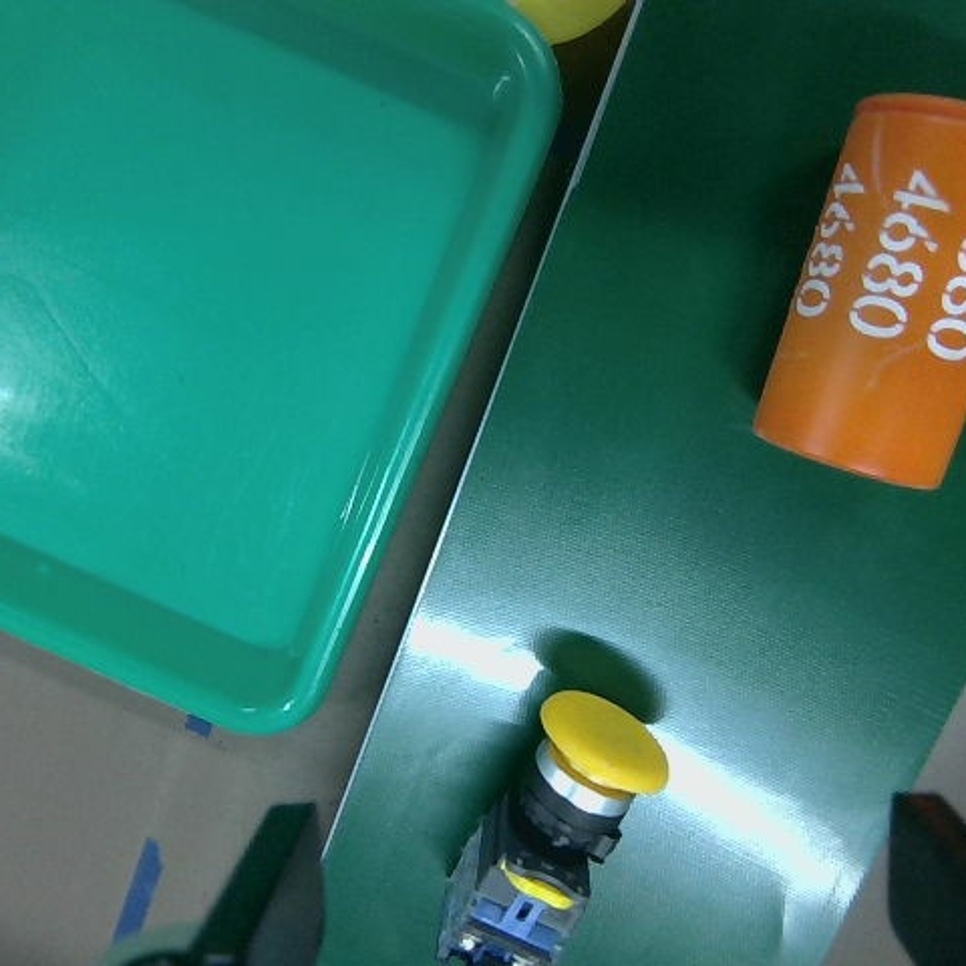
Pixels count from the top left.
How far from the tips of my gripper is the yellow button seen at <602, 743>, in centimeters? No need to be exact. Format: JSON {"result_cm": 9}
